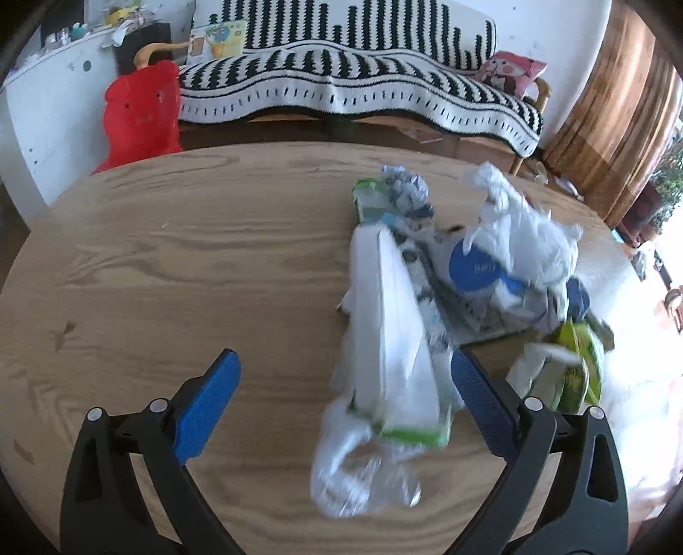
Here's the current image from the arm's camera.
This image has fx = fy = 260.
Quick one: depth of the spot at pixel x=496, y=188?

4.9 in.

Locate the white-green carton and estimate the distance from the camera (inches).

x=393, y=342, 4.1 in

